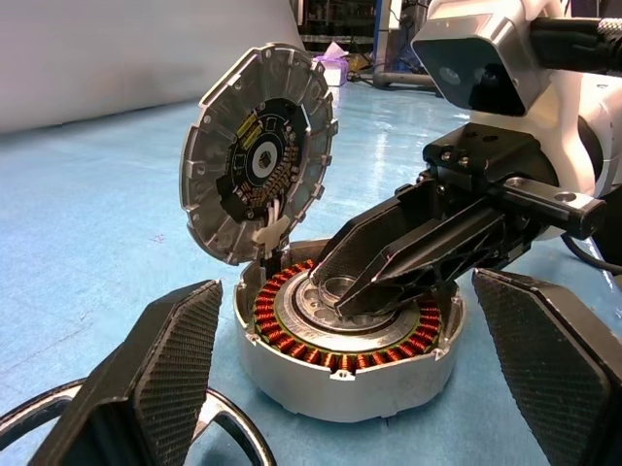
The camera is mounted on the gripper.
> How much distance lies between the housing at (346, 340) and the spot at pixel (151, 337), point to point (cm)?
8.4 cm
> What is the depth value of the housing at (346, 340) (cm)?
14.0 cm
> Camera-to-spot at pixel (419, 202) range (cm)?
17.5 cm
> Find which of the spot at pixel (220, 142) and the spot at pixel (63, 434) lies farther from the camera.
the spot at pixel (220, 142)
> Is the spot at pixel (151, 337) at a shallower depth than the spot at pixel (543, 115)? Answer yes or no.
yes
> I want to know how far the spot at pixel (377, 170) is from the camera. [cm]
40.0 cm
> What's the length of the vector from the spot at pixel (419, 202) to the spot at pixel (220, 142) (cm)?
9.4 cm
